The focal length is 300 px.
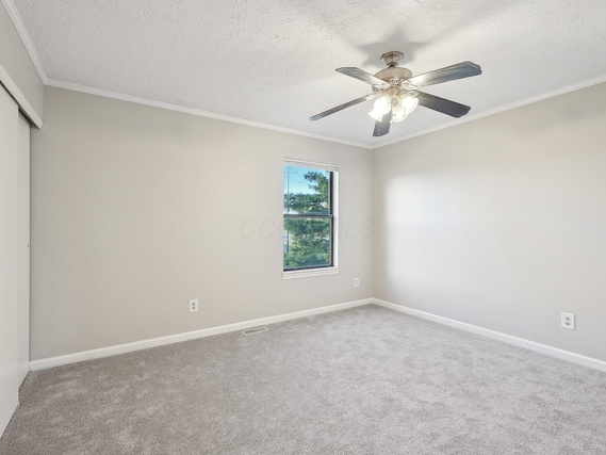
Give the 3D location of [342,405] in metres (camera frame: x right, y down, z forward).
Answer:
(0.26, 1.17, 1.99)

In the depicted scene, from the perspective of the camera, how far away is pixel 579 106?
2.56m

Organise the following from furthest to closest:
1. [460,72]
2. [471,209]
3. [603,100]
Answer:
1. [471,209]
2. [603,100]
3. [460,72]

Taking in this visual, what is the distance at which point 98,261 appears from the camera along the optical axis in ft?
8.93

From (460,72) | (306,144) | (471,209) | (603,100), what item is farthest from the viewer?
(306,144)

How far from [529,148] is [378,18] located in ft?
6.85

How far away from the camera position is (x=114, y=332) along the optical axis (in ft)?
9.14

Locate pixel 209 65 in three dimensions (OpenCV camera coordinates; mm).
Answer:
(-707, -1222, 2314)

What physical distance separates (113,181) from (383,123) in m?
2.41

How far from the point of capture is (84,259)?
266 centimetres

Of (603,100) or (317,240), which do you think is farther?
(317,240)

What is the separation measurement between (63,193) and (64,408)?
64.5 inches

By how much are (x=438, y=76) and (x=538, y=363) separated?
98.3 inches

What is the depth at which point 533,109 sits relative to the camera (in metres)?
2.84

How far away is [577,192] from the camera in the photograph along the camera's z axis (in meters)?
2.57

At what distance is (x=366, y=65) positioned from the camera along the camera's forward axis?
232 centimetres

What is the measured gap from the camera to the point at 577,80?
8.14ft

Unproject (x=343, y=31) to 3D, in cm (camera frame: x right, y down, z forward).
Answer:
(25, -122, 189)

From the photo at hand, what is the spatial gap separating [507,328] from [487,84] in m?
2.33

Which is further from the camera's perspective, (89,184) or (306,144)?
(306,144)

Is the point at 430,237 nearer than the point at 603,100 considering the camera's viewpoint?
No

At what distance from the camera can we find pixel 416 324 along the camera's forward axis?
3588 mm

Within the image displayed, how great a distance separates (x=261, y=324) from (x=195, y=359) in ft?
3.27
